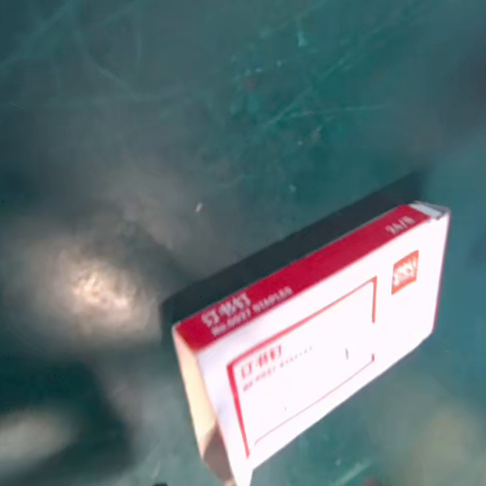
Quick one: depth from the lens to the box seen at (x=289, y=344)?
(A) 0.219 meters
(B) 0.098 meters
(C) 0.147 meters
(B) 0.098 meters
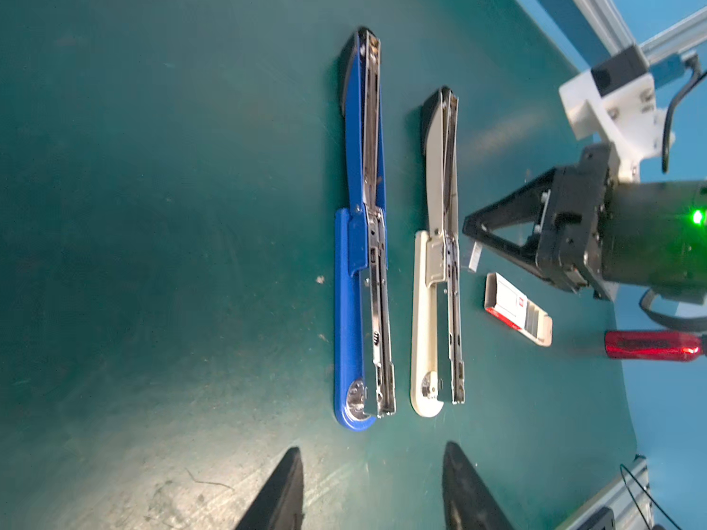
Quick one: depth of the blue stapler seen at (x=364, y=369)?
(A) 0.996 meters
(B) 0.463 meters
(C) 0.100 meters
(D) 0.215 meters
(D) 0.215 meters
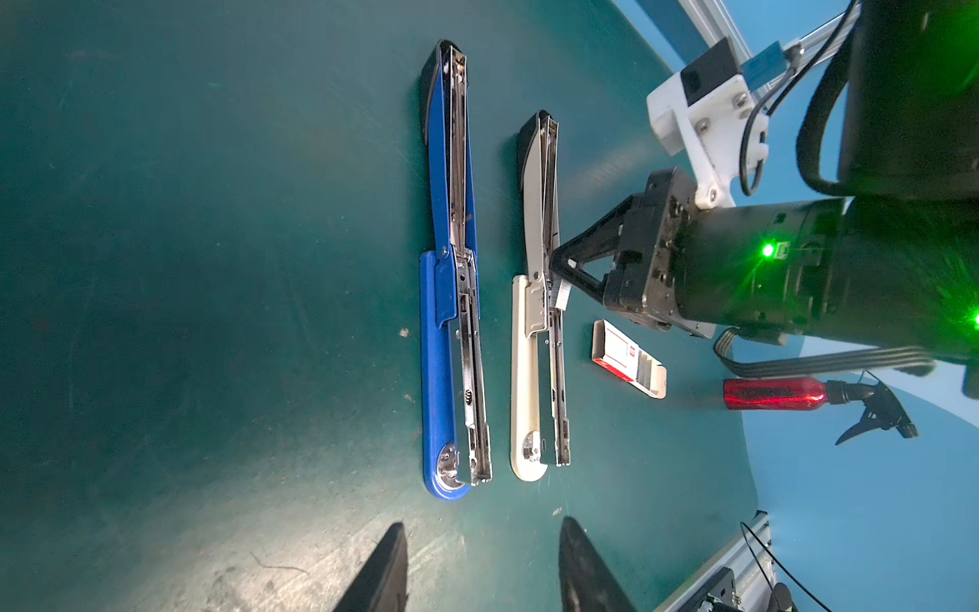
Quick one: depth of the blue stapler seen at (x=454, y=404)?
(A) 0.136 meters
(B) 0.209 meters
(B) 0.209 meters
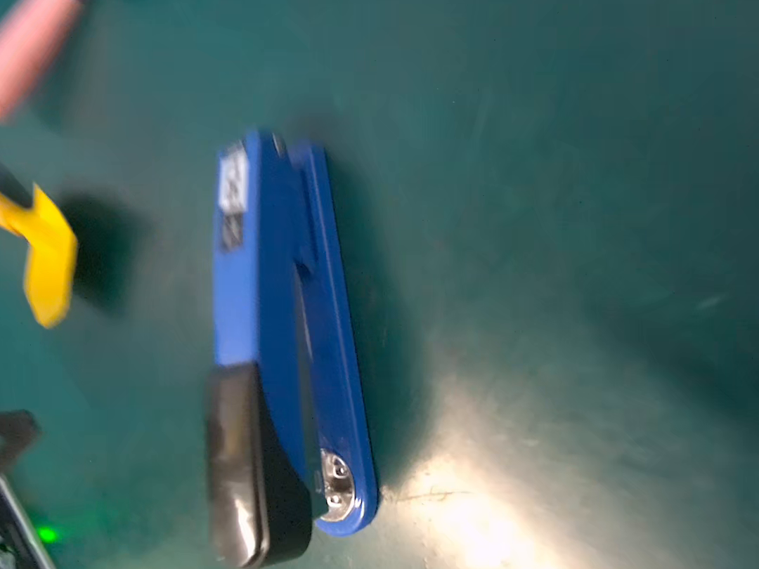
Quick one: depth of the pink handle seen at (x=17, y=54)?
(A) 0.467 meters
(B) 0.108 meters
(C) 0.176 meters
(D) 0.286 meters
(D) 0.286 meters
